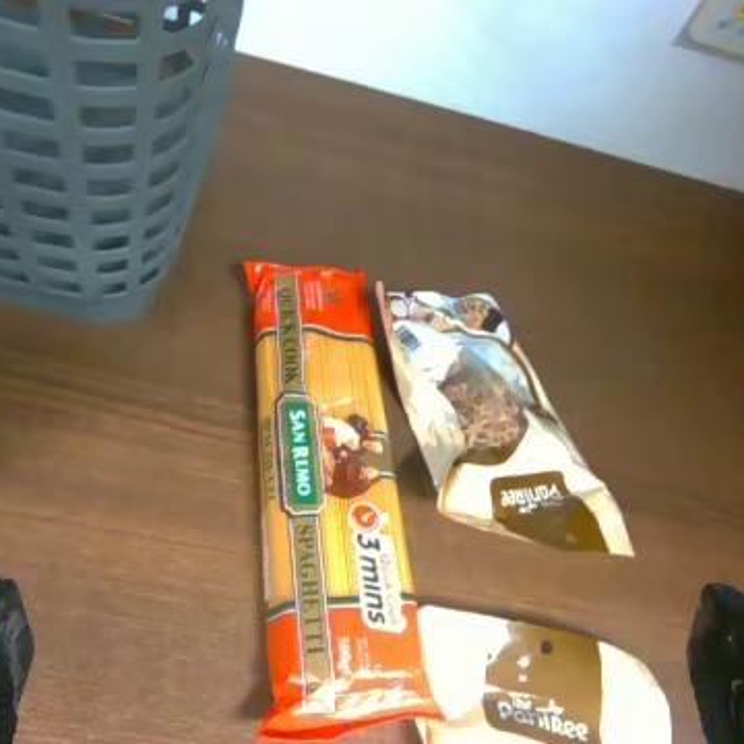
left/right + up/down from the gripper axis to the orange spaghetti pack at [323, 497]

1.0 inches left, 6.2 inches down

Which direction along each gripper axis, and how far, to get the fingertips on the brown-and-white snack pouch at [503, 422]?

3.6 inches right, 5.8 inches down, 12.7 inches forward

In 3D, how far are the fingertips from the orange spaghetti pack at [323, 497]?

11.8 inches

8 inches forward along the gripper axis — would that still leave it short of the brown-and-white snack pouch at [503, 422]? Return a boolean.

true

